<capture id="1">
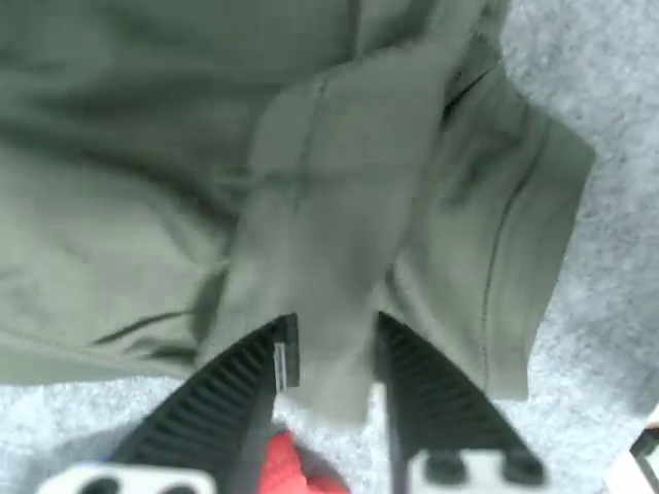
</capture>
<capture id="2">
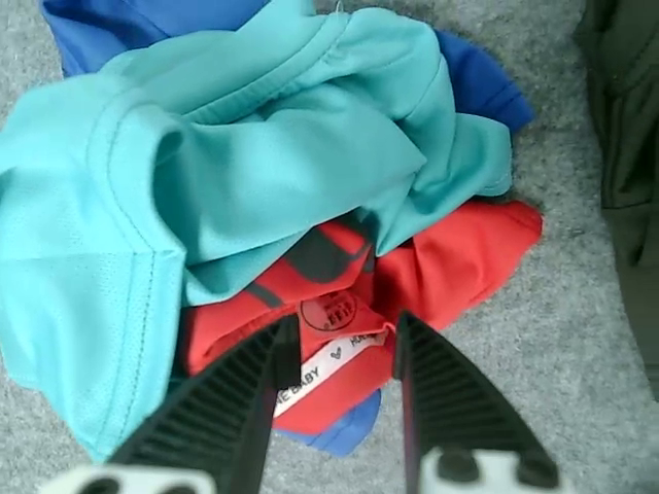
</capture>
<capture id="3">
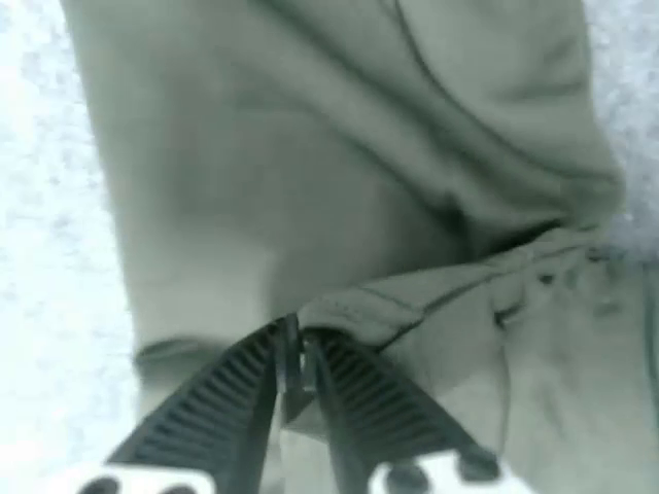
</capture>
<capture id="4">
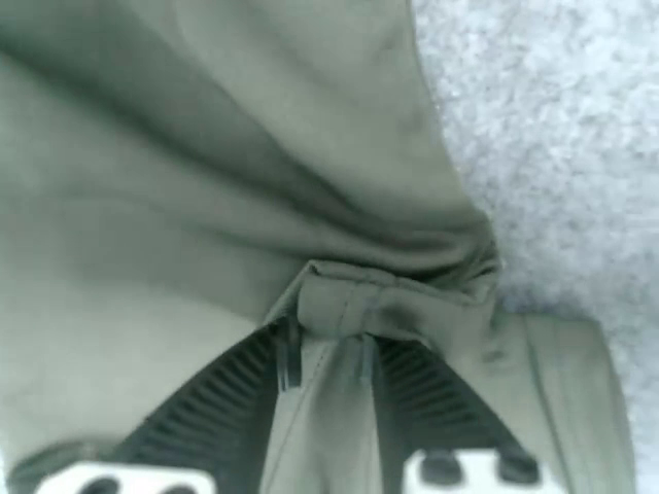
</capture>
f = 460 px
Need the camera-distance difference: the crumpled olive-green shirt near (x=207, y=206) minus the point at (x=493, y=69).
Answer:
0.02 meters
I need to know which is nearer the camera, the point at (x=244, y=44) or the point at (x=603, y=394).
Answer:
the point at (x=244, y=44)
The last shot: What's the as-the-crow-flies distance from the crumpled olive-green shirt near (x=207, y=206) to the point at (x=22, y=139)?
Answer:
0.05 meters
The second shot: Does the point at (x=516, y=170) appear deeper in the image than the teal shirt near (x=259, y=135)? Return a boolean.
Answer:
true
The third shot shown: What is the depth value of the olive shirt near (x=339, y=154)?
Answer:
0.13 meters
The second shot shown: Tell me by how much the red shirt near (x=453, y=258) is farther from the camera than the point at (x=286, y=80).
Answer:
0.05 meters
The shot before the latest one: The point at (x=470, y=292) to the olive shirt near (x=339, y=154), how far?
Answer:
0.05 meters
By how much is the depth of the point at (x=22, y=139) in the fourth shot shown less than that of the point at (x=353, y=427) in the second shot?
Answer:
0.07 meters
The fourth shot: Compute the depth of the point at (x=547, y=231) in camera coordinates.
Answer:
0.12 meters
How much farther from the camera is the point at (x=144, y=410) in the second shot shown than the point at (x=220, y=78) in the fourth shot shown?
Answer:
0.02 meters
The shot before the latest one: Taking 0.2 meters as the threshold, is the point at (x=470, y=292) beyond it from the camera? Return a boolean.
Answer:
false
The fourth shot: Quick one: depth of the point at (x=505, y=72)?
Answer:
0.11 meters
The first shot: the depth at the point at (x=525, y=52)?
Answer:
0.15 meters
